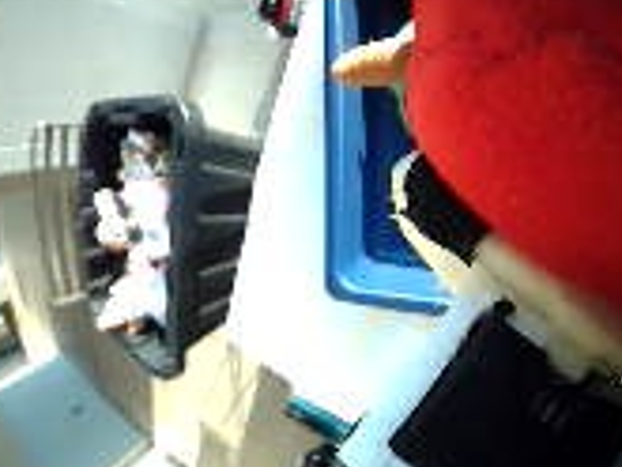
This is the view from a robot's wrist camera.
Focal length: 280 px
Comparing the surface at (77, 397) and the surface at (231, 465), the smaller distance from the camera belongs to the surface at (231, 465).
The surface at (209, 88) appears at a camera distance of 1.3 m.
The estimated distance from the surface at (209, 88) to the surface at (77, 397) is 3.8 m.
The camera is separated from the surface at (186, 231) by 0.4 m.
The actual distance between the surface at (186, 231) and the surface at (205, 438) is close to 2.2 m.
The surface at (231, 457) lies at roughly 1.7 m from the camera.
